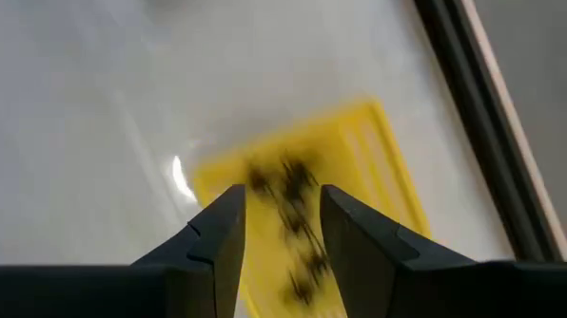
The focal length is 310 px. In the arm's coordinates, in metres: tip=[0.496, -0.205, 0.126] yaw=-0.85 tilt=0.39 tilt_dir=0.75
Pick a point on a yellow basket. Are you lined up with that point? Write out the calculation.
Yellow basket: pixel (345, 139)
Where the gripper would land: (278, 181)
Error right in the image: about 0.048 m
Error up in the image: about 0.031 m
Image right, in the arm's axes = (cos(yaw), sin(yaw)) = (cos(-0.85), sin(-0.85)) = (0.660, -0.751)
Image up, in the arm's axes = (-sin(yaw), cos(yaw)) = (0.751, 0.660)
Move = error right * image right + error up * image up = 0.048 * (0.660, -0.751) + 0.031 * (0.751, 0.660) = (0.055, -0.016) m
Goal = tip + move = (0.496, -0.205) + (0.055, -0.016) = (0.551, -0.221) m
Distance to move = sqrt(0.055^2 + (-0.016)^2) = 0.057 m
Lined up (within 0.02 m)? 0.057 >= 0.02, so no
